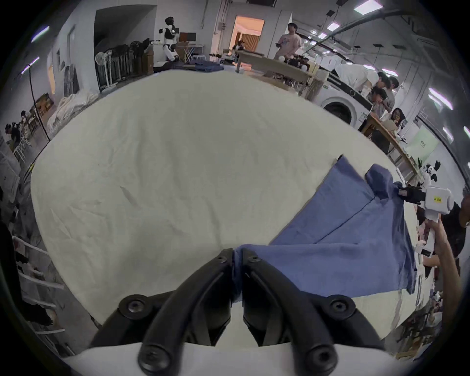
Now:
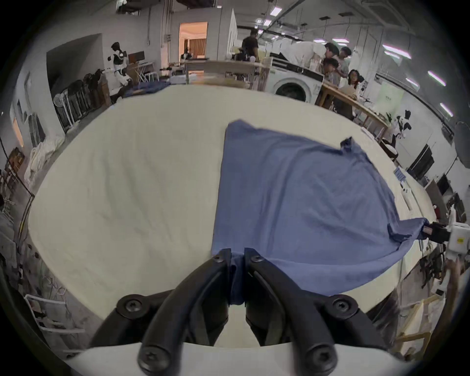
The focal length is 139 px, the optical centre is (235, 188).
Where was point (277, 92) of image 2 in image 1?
[324, 108]
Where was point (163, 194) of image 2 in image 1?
[214, 188]
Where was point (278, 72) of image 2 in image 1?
[330, 88]
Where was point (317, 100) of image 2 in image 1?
[361, 127]
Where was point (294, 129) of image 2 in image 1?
[347, 154]
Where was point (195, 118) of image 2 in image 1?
[254, 110]
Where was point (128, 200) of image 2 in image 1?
[163, 183]
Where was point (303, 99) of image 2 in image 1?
[348, 122]
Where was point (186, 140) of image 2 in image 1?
[246, 131]
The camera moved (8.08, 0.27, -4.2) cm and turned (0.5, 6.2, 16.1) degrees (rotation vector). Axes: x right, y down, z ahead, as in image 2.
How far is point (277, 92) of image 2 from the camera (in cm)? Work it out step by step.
Match in image 1: (324, 108)
Lens distortion: too large to triangulate
Depth by eye ≈ 117.9 cm
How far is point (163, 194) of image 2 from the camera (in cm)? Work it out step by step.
Match in image 1: (214, 188)
Lens distortion: too large to triangulate
Depth by eye ≈ 22.8 cm
